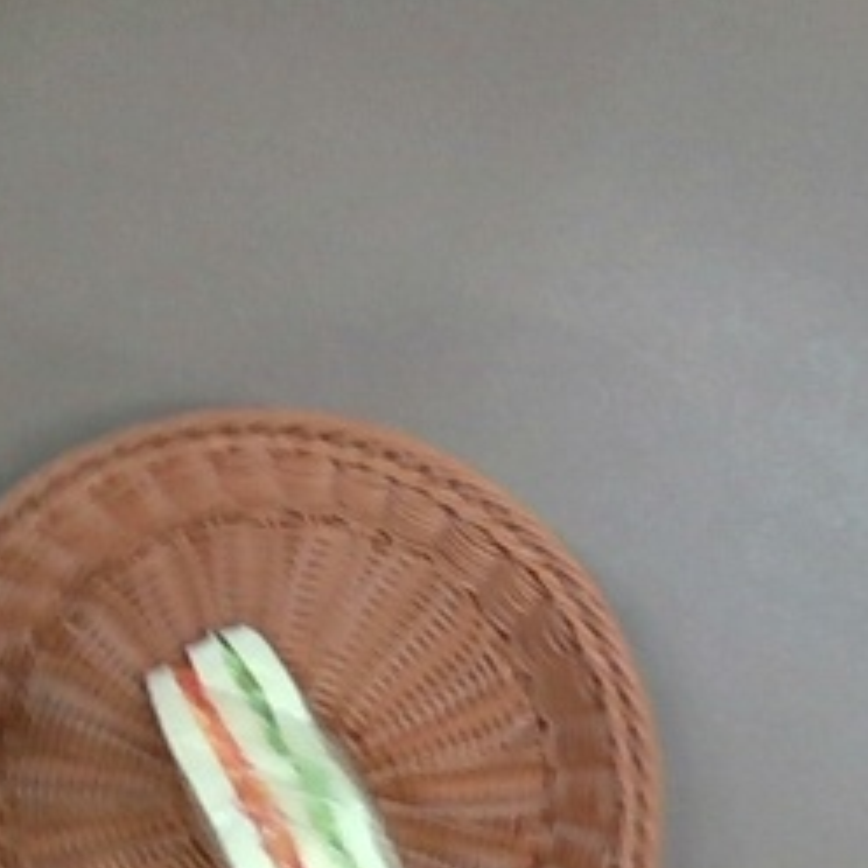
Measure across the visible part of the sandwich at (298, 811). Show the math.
Physical span ≈ 5.1 cm
Endpoints: (220, 850), (356, 784)
Apparent span = √((356 - 220)² + (850 - 784)²) = 151 px
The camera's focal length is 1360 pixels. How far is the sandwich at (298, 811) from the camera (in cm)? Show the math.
Depth = focal length · physical span / apparent span = 1360 · 5.1 / 151 = 45.9 cm
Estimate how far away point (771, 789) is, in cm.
55.3
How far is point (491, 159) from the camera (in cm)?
52.7
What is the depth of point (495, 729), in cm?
53.7
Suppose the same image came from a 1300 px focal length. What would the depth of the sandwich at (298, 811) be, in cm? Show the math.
Depth = focal length · physical span / apparent span = 1300 · 5.1 / 151 = 43.9 cm
